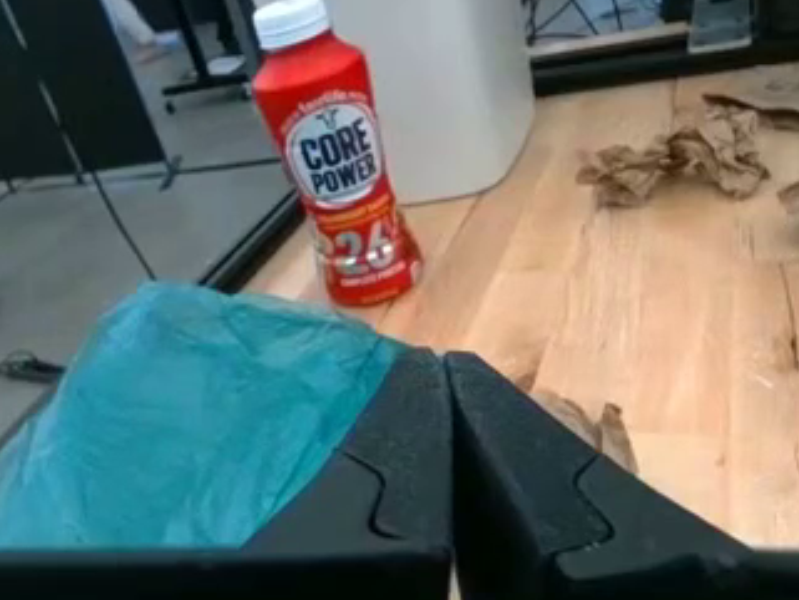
Give the straight-line distance between the red bottle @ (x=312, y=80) and the tool tip. Round it. Reply in plain English.
=> My estimate: 0.34 meters.
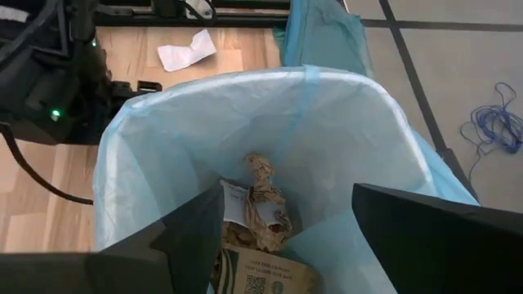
Give the straight-line distance between the pale light-blue bag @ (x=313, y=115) and the tool tip. Round it. Reply in plain English.
=> My estimate: 0.11 meters.
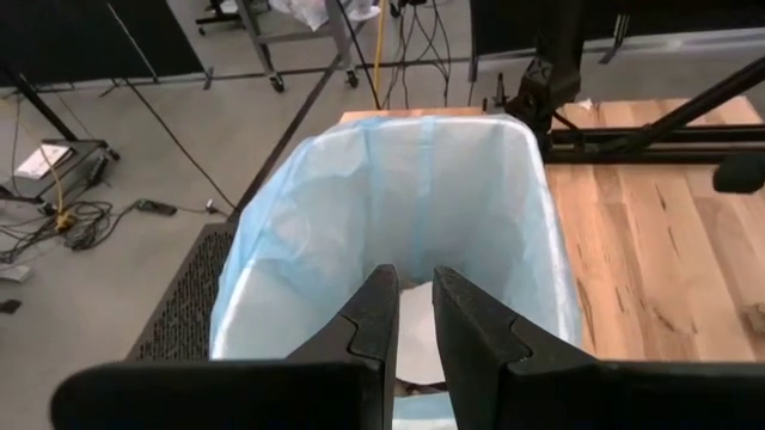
Give the straight-line distance between the light-blue bag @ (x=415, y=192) and the tool tip. Round it. Reply in plain English.
=> My estimate: 0.22 meters.
